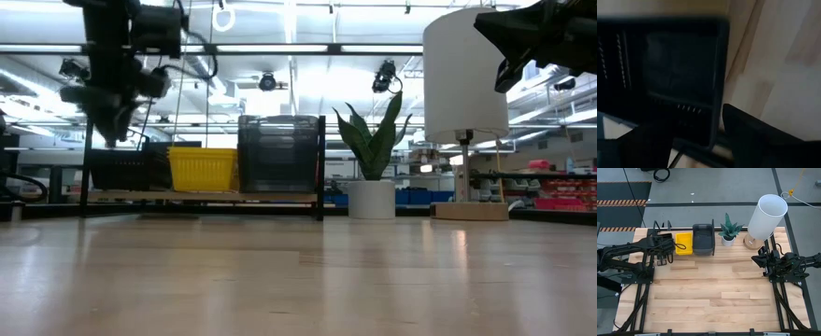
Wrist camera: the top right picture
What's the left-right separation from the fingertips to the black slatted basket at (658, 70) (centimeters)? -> Left: 5.8cm.
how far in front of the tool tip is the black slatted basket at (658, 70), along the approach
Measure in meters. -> Roughly 0.138m.
